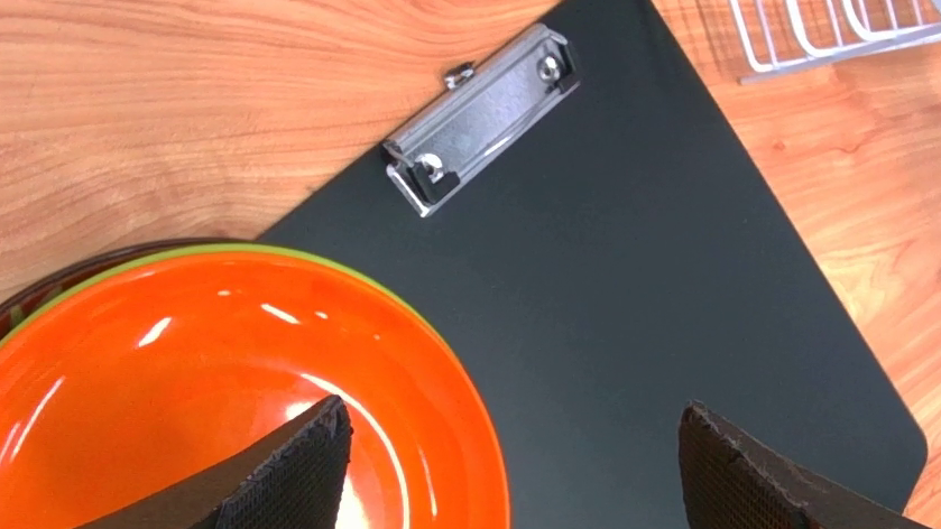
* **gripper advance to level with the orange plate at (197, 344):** 4.5 cm.
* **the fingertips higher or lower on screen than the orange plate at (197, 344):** Lower.
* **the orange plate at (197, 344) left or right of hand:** Left.
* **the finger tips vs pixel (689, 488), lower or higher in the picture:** Higher.
